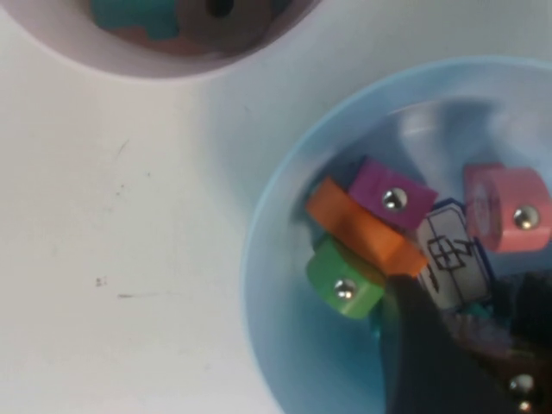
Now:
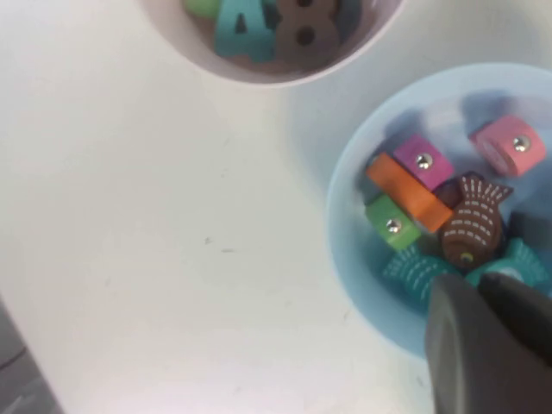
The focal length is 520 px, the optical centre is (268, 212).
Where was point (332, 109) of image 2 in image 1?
[265, 108]
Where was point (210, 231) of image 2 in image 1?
[100, 268]
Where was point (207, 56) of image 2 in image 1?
[77, 28]
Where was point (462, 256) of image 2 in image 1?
hidden
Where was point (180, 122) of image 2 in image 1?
[56, 117]
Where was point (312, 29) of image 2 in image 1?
out of view
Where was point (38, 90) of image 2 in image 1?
out of view
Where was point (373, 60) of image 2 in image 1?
[323, 43]
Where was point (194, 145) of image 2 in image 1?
[76, 150]
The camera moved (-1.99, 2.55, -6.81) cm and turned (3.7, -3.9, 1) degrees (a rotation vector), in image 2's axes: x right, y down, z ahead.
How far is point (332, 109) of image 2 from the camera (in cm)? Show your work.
Same point in image 1: (265, 108)
Lens distortion: small
Without the rotation = (265, 108) rotated by (-3.7, 3.9, -1) degrees = (299, 142)
Parallax in x = 299 - 332 = -33 px
Pixels from centre = 299 - 268 = 31 px
Depth = (focal length * move right - pixels from centre * move ahead) / parallax = (520 * (-1.99) - 31 * (-6.81)) / (-33) = (-1034.8 - (-211.11)) / (-33) = -823.69 / (-33) = 25.0 cm
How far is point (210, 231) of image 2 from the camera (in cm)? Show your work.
Same point in image 1: (100, 268)
Lens distortion: small
Without the rotation = (100, 268) rotated by (-3.7, 3.9, -1) degrees = (138, 303)
Parallax in x = 138 - 210 = -72 px
Pixels from centre = 138 - 268 = -130 px
Depth = (focal length * move right - pixels from centre * move ahead) / parallax = (520 * (-1.99) - (-130) * (-6.81)) / (-72) = (-1034.8 - 885.3) / (-72) = -1920.1 / (-72) = 26.7 cm
